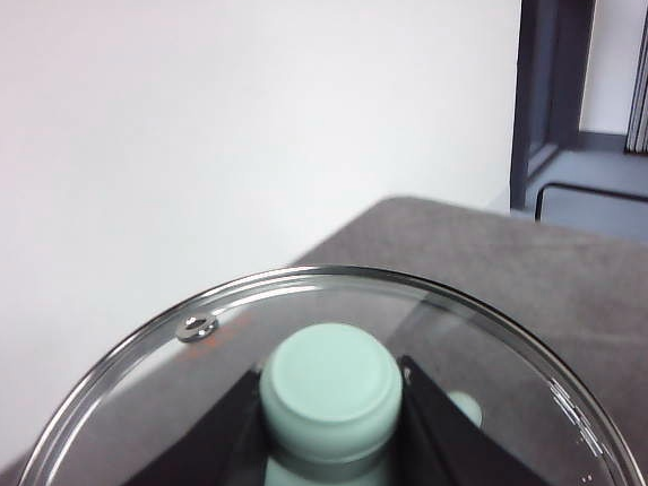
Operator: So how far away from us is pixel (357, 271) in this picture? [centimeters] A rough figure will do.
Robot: Approximately 19 centimeters.
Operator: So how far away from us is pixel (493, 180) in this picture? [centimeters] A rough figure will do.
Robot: Approximately 137 centimeters.
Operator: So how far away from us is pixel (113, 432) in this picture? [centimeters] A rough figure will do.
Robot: Approximately 15 centimeters.
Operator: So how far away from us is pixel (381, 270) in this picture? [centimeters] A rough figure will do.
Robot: Approximately 19 centimeters.
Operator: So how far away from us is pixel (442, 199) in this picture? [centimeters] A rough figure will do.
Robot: Approximately 116 centimeters.
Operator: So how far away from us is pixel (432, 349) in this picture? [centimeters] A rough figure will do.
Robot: Approximately 17 centimeters.
